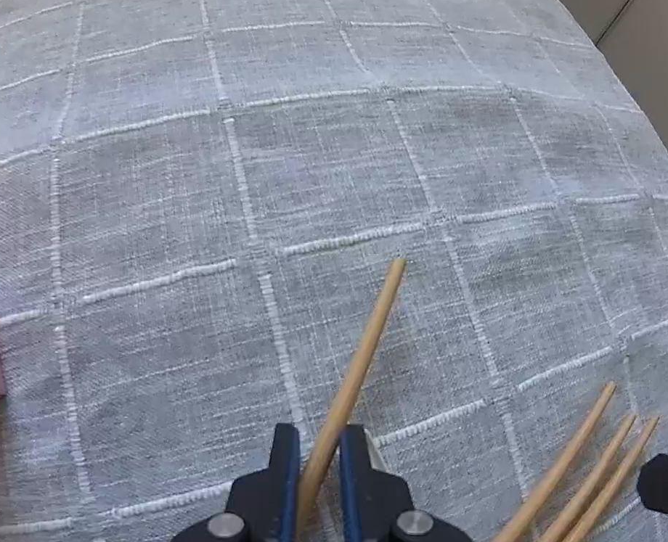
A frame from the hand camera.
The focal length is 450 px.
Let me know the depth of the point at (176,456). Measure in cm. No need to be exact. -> 12 cm
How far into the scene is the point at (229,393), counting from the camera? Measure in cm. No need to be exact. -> 13 cm
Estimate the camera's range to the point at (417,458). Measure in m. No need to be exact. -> 0.13 m
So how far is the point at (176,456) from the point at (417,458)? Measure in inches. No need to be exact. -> 3 in
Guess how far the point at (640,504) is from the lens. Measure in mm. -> 140 mm
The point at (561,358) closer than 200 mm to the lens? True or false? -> True
